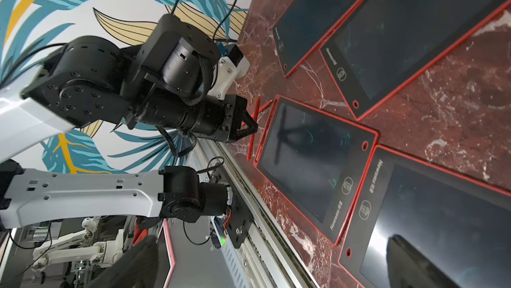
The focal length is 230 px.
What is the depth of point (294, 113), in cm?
40.0
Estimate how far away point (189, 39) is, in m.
0.245
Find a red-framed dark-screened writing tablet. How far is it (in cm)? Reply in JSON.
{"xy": [315, 149], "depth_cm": 34.6}
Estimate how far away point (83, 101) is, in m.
0.224
